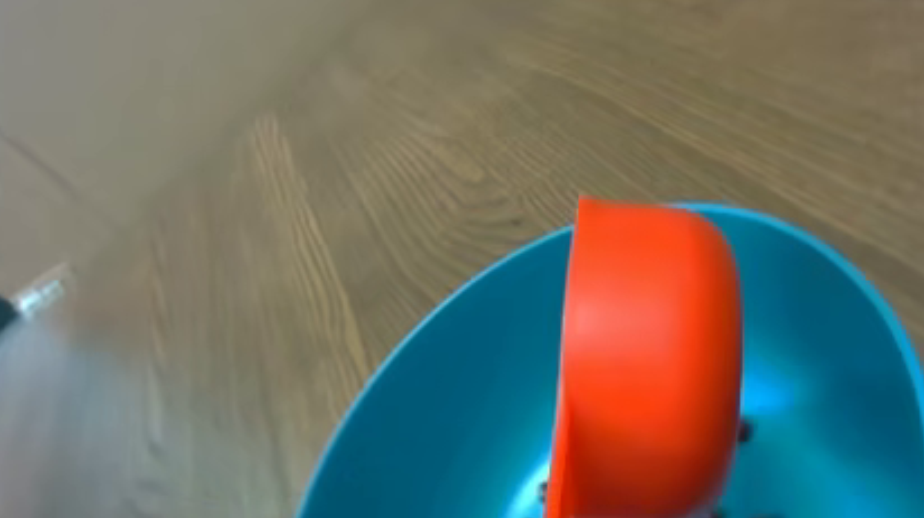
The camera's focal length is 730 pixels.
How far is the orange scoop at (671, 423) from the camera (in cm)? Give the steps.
Physical size ≈ 2.9 cm
Endpoints: (558, 413), (734, 430)
Size in pixels = sqrt((734 - 558)^2 + (430 - 413)^2) = 177 px
Depth = focal length * physical size / size in pixels = 730 * 2.9 / 177 = 12.0 cm
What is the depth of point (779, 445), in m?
0.210
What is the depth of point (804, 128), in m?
0.358
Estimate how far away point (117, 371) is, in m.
0.599
